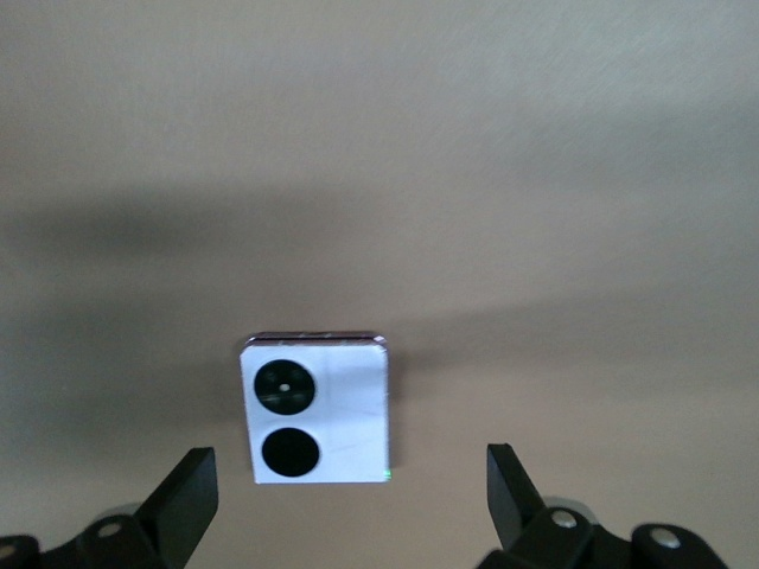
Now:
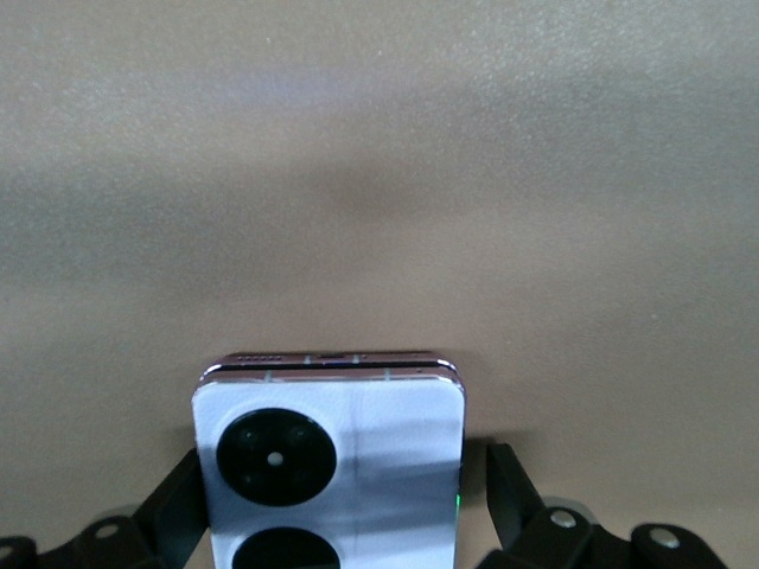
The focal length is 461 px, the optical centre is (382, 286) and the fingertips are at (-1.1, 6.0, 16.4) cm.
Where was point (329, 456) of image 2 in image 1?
[312, 386]
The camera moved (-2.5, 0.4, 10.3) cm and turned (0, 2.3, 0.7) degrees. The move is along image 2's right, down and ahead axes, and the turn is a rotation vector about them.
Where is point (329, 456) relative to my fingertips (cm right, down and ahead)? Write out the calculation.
In image 1: (312, 386)
Lens distortion: small
Corrected for the turn = (312, 386) rotated by (0, -2.3, -0.7) degrees = (294, 388)
Parallax in y = 388 - 456 = -68 px
Pixels from centre = 388 - 286 = 102 px
Depth = (focal length * move down - pixels from centre * move ahead) / parallax = (461 * 0.4 - 102 * 10.3) / (-68) = (184.4 - 1050.6) / (-68) = -866.2 / (-68) = 12.7 cm
Right of the camera = (x - centre x) * depth / focal length = (329 - 382) * 12.7 / 461 = -1.5 cm
Down from the camera = (y - centre y) * depth / focal length = (456 - 286) * 12.7 / 461 = 4.7 cm
From the fingertips = (right, down, depth) - fingertips = (-1.5, 4.7, 12.7) - (-1.1, 6.0, 16.4) = (-0.4, -1.3, -3.7) cm
Would the fingertips close on that exact spot? maybe
